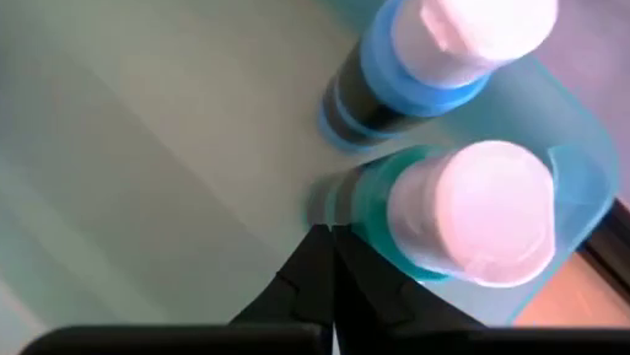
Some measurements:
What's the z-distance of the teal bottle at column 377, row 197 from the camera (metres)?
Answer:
0.101 metres
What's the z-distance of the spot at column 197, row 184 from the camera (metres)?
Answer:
0.163 metres
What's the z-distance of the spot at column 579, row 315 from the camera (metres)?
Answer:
0.189 metres
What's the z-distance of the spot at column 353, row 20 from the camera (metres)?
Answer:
0.175 metres
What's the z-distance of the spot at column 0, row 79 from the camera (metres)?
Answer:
0.152 metres
